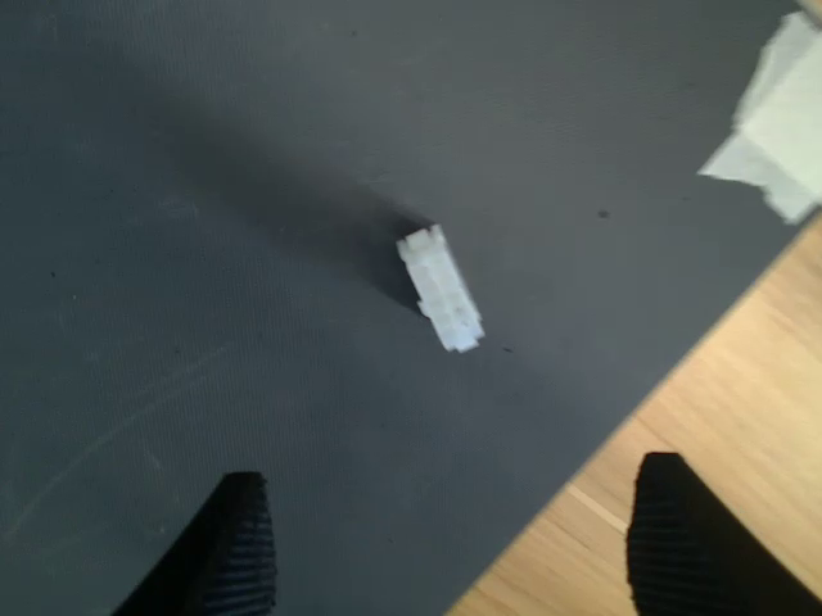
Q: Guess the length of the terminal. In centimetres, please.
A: Approx. 3.1 centimetres.
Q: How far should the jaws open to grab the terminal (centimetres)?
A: Approx. 1.2 centimetres.
